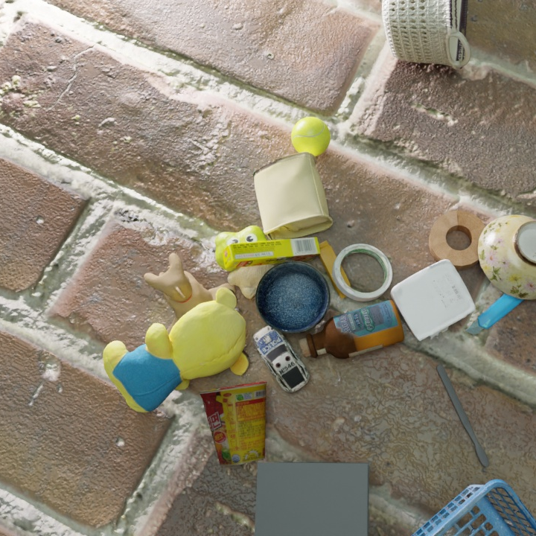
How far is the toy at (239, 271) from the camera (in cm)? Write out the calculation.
Endpoints: (248, 226), (248, 299)
True span: about 11.7 cm
Apparent span = 299 - 226 = 73 px
Focal length: about 680 px
Distance = focal length * true span / apparent span = 680 * 11.7 / 73 = 109.0 cm
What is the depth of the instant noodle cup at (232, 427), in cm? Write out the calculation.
Endpoints: (232, 386), (232, 464)
True span: about 11.5 cm
Apparent span = 464 - 386 = 78 px
Distance = focal length * true span / apparent span = 680 * 11.5 / 78 = 100.3 cm
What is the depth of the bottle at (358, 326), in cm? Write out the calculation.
Endpoints: (300, 348), (400, 319)
True span: about 15.9 cm
Apparent span = sqrt((400 - 300)^2 + (348 - 319)^2) = 104 px
Distance = focal length * true span / apparent span = 680 * 15.9 / 104 = 104.0 cm
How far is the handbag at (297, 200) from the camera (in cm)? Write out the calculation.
Endpoints: (282, 157), (303, 236)
True span: about 13.3 cm
Apparent span = sqrt((303 - 282)^2 + (236 - 157)^2) = 82 px
Distance = focal length * true span / apparent span = 680 * 13.3 / 82 = 110.3 cm
